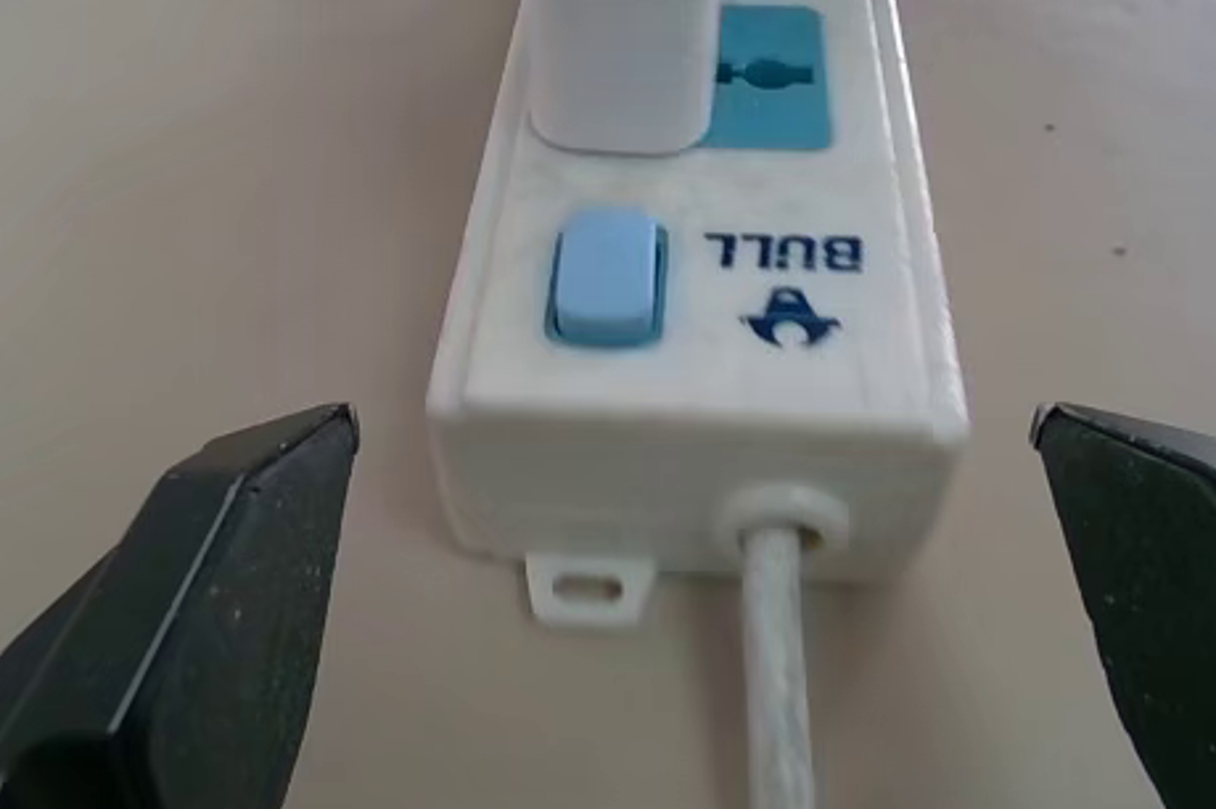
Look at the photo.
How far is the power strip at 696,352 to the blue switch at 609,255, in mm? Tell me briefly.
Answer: Roughly 15 mm.
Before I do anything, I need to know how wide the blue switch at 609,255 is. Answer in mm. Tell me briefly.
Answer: Around 12 mm, I'd say.
